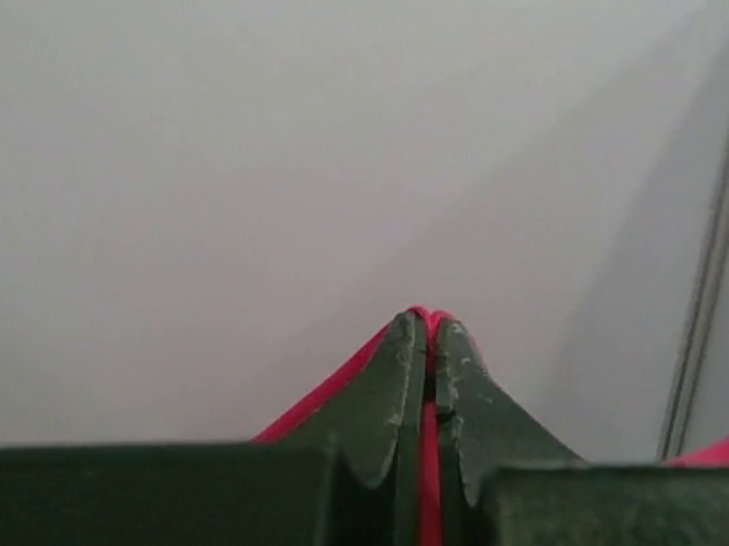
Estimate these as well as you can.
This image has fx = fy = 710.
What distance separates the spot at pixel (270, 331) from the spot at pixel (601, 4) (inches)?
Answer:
20.3 in
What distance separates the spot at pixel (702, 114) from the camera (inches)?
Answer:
35.1 in
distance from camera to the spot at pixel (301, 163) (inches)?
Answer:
27.0 in
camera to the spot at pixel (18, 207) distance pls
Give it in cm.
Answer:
59.8 cm
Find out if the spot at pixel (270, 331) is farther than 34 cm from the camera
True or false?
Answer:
true
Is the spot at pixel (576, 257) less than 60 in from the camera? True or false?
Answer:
true
